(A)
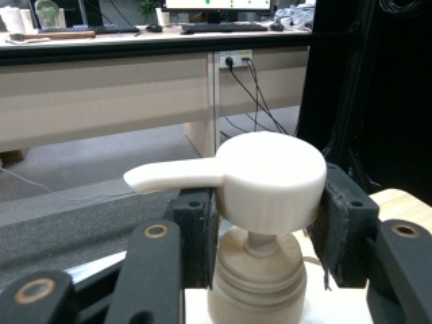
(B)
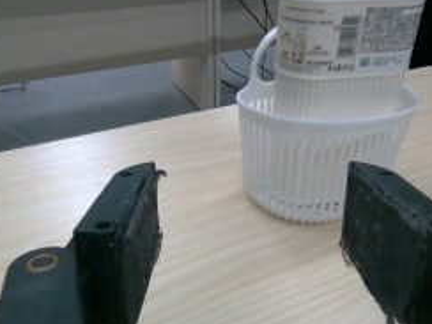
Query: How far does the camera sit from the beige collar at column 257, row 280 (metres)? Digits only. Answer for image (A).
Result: 0.09
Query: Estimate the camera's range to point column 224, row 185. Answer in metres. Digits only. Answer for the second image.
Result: 0.36
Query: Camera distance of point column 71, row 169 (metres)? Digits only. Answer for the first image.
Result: 1.78
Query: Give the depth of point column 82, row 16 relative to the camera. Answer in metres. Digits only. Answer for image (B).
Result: 1.41
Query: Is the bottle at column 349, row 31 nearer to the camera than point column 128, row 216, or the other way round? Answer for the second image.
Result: point column 128, row 216
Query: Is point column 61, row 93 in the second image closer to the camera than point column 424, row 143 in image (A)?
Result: No
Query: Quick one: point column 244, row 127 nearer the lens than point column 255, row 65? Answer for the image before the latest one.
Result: No
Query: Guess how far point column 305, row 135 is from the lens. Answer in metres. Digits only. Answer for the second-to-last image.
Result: 1.33
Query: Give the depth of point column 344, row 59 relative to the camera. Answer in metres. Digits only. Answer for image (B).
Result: 0.26
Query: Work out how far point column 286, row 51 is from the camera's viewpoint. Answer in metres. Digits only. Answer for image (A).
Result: 1.51
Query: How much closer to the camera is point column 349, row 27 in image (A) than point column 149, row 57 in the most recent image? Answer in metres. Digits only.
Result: 0.51
